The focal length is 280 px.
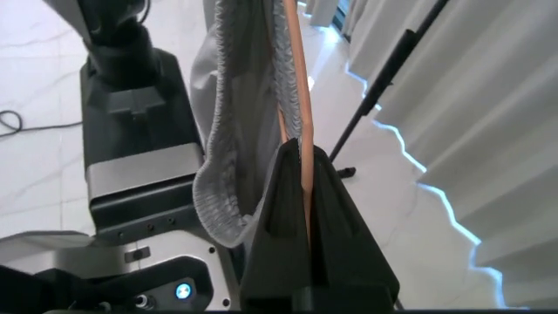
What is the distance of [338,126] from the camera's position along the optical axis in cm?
153.0

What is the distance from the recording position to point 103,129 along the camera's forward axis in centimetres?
40.2

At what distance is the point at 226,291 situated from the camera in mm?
327

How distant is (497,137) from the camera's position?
3.637ft

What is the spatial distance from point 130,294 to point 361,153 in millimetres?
1292

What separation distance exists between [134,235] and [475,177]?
1372mm

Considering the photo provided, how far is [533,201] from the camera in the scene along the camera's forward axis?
1.05 metres

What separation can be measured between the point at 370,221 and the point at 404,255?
0.19 meters

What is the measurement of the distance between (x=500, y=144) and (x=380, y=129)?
22.68 inches

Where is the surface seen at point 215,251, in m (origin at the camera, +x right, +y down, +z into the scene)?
(-0.076, 0.117, 0.351)

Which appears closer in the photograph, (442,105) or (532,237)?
(532,237)

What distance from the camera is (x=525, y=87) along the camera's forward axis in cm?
100.1

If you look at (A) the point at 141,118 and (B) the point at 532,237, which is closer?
(A) the point at 141,118

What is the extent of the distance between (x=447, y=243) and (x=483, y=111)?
0.60 metres

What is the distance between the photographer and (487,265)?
1190 millimetres

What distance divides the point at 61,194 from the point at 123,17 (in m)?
0.98

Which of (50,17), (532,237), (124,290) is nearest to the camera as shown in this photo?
(124,290)

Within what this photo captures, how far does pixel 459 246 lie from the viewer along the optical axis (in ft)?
4.16

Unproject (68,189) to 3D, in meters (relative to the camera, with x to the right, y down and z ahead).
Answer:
(-0.790, 0.123, 1.061)

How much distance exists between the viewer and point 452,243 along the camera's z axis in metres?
1.27

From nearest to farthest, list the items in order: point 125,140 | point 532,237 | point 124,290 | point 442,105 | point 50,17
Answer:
point 124,290, point 125,140, point 532,237, point 442,105, point 50,17

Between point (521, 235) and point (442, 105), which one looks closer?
point (521, 235)

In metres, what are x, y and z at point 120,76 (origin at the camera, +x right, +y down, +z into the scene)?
(-0.231, -0.120, 0.416)
